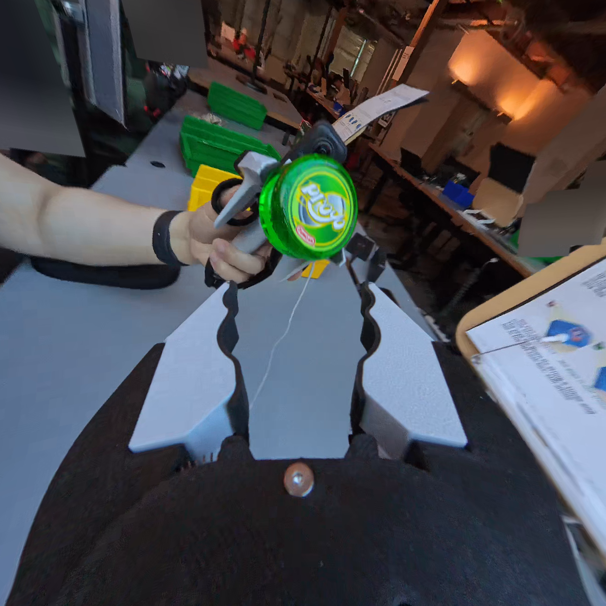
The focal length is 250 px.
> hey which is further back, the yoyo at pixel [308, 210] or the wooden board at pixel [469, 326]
Farther: the wooden board
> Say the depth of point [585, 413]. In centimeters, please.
It's roughly 26.4 centimeters from the lens.
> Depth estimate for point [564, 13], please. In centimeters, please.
Estimated at 396.2 centimeters.
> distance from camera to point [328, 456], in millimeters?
I'd estimate 322 millimeters.
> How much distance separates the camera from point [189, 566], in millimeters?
The camera is 40 millimeters from point [189, 566].
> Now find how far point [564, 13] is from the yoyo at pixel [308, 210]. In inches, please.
Roughly 281.6 inches in a straight line.
